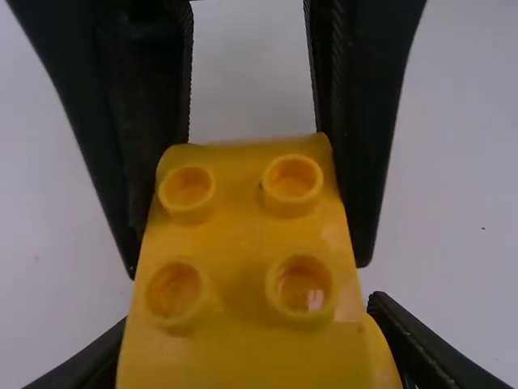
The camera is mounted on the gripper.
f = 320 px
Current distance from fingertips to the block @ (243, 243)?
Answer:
0.047 m
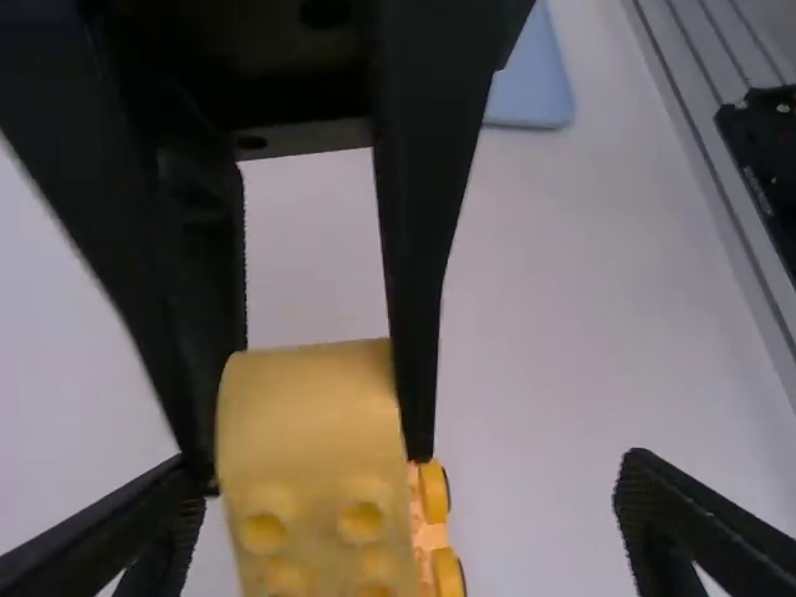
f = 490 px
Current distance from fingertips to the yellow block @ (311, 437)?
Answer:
0.025 m
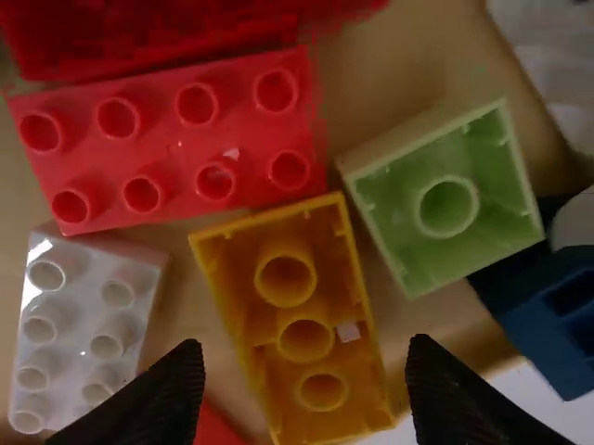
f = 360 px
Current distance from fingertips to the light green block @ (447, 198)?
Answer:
0.053 m
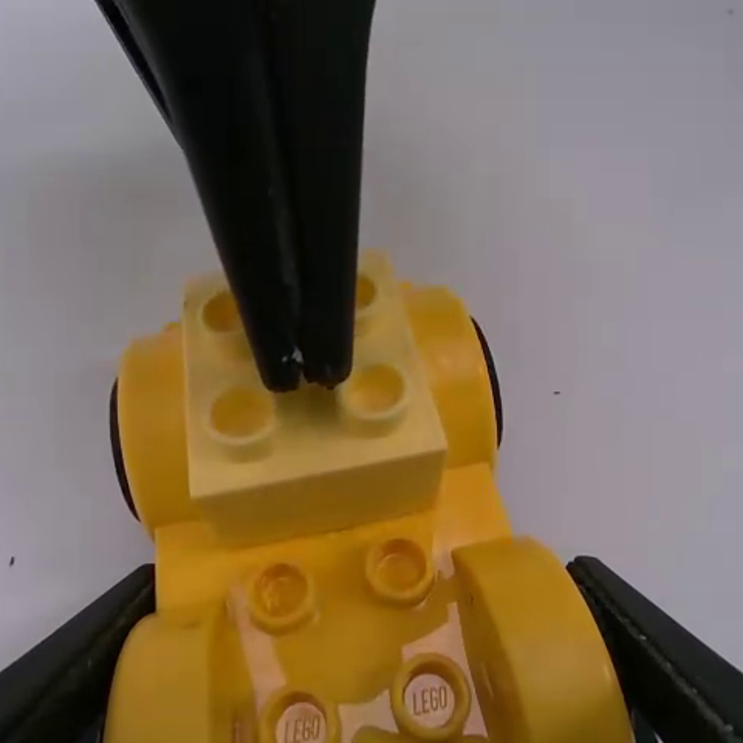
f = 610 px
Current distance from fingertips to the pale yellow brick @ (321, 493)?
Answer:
0.025 m
